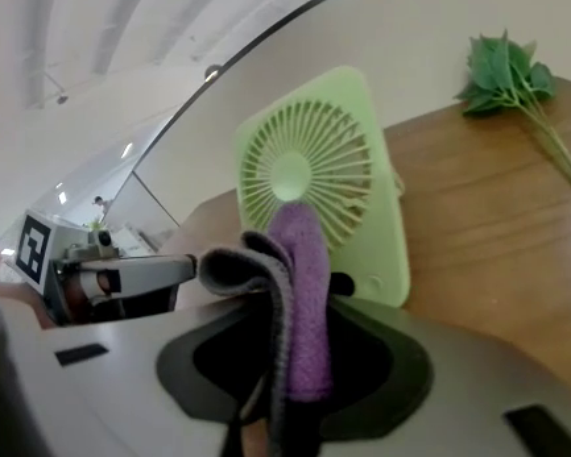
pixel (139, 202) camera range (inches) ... 35.0
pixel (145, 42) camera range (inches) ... 93.4
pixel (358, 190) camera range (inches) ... 4.3
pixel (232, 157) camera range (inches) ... 19.4
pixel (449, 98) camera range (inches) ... 9.0
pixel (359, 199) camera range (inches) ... 4.3
